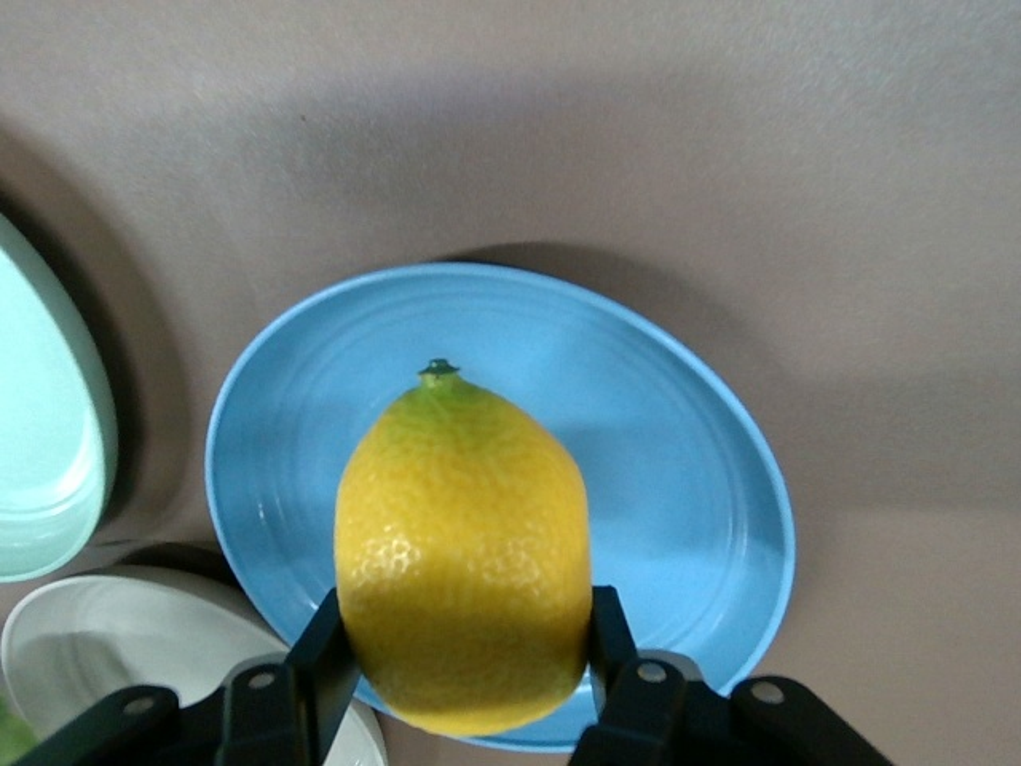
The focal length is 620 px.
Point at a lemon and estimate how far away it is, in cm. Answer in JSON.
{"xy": [465, 551], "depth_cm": 11.9}
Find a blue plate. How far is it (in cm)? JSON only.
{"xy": [670, 463], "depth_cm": 19.4}
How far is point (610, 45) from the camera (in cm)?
16.3
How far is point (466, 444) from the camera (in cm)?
12.7
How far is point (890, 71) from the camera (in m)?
0.153
